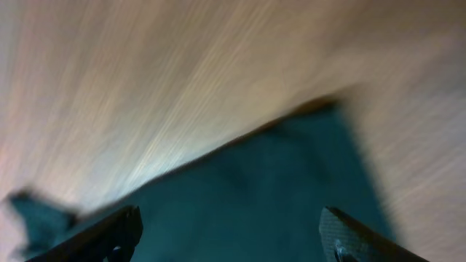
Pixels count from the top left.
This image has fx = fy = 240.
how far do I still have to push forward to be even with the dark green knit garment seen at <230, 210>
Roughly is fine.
~0.09 meters
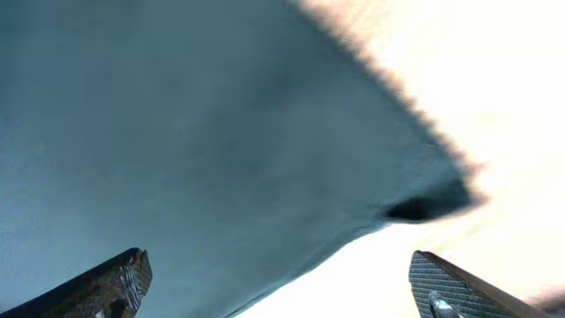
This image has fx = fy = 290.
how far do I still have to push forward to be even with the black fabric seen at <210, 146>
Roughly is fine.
~0.06 meters
